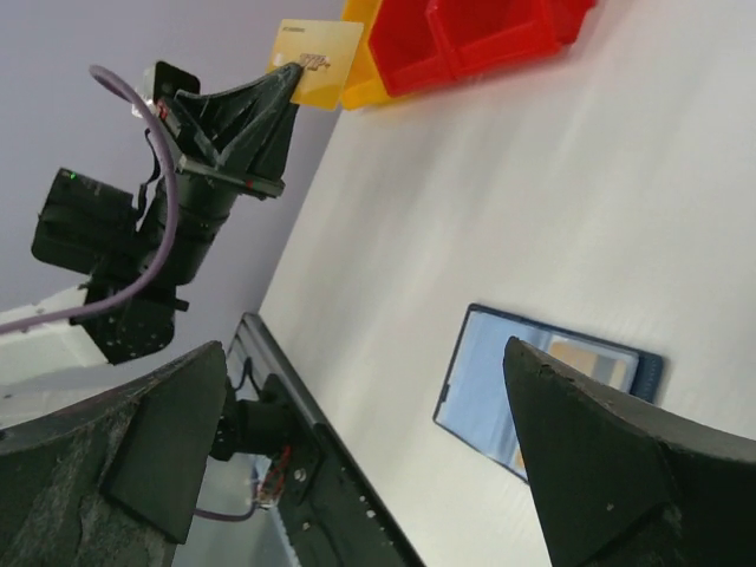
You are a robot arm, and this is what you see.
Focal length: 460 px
Query: Distance from the jaw tips to the yellow card at pixel 324,46 along the approach axis? Reply in plain English.
Result: Measured along the approach axis, the fingertips are short of the yellow card at pixel 324,46 by 23.0 cm.
Query: quick check: the yellow card at pixel 324,46 left or right of the tool tip
Reply in plain English.
Result: Compared with the jaws, the yellow card at pixel 324,46 is off to the left.
